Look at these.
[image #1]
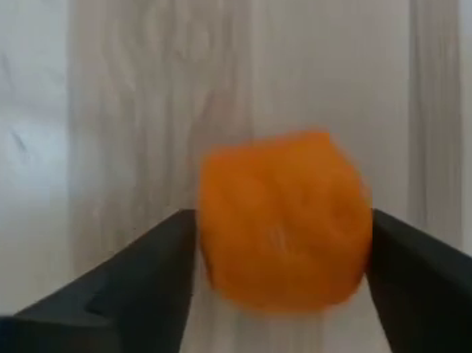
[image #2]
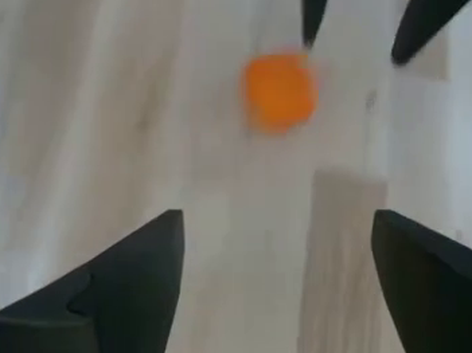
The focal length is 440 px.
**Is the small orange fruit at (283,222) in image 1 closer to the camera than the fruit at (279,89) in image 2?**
Yes

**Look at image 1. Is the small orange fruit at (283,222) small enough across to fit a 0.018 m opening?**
No

